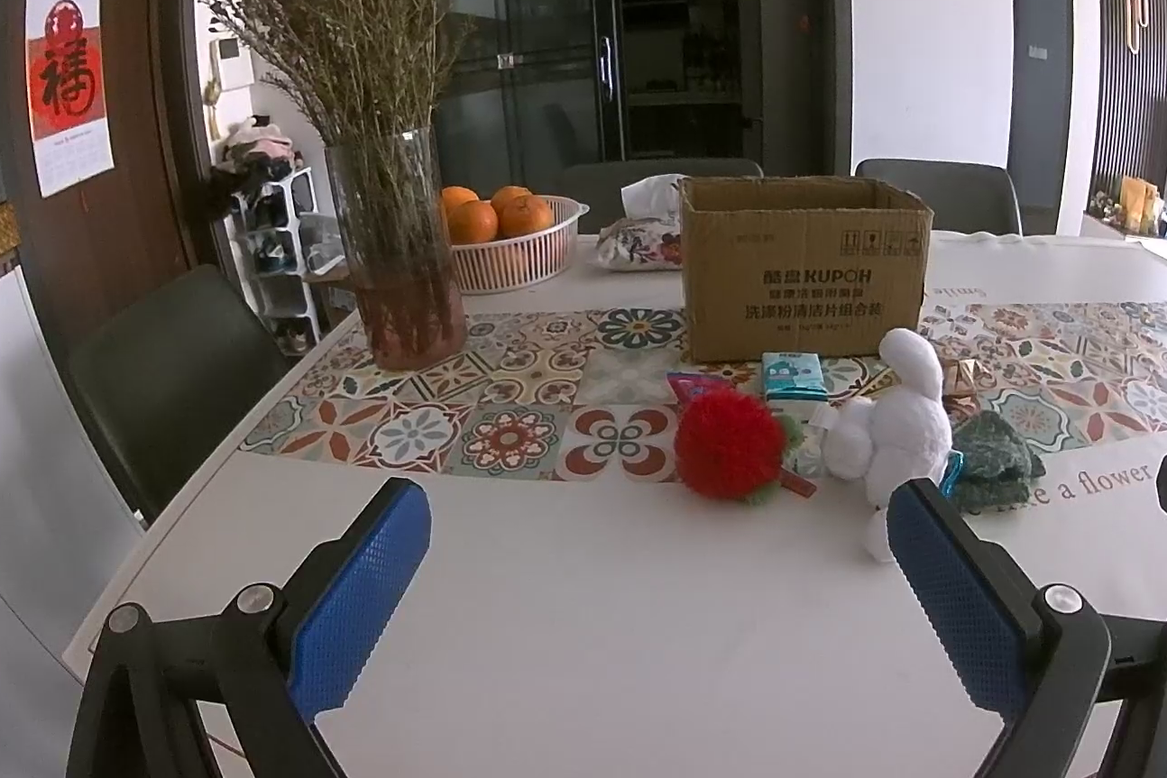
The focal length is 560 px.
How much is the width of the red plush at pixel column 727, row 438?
75 millimeters
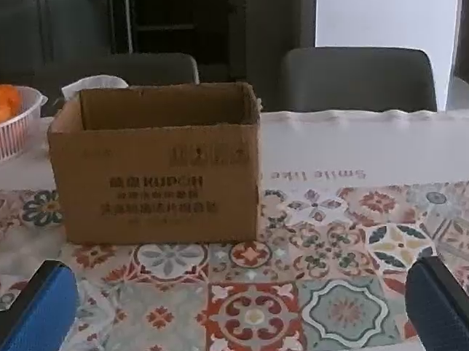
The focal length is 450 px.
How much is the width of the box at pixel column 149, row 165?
227 millimeters
